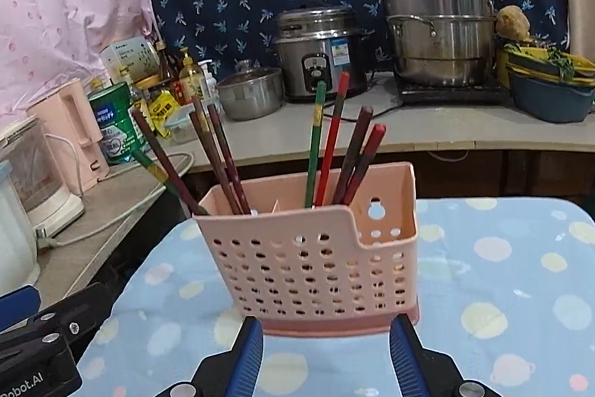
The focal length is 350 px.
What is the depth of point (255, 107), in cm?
85.8
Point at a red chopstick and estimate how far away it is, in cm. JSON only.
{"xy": [378, 130], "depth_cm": 20.0}
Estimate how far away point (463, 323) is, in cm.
31.7
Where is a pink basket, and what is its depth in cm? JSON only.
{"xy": [334, 269], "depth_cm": 28.7}
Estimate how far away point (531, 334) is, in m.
0.286
